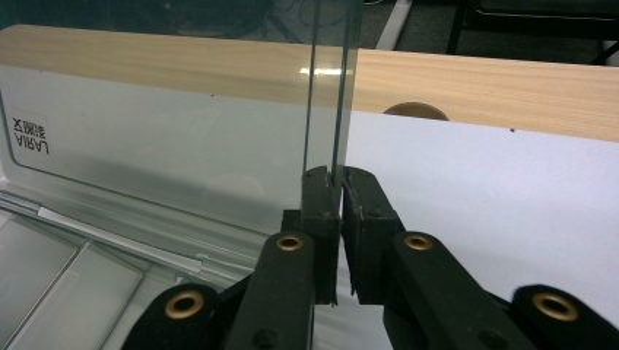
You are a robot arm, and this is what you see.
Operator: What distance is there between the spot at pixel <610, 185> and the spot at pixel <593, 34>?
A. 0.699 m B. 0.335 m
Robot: A. 0.699 m
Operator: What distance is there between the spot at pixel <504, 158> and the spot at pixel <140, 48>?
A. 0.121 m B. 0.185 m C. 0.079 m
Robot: B. 0.185 m
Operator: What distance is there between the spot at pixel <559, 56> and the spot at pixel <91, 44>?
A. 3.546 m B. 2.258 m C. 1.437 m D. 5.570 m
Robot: C. 1.437 m
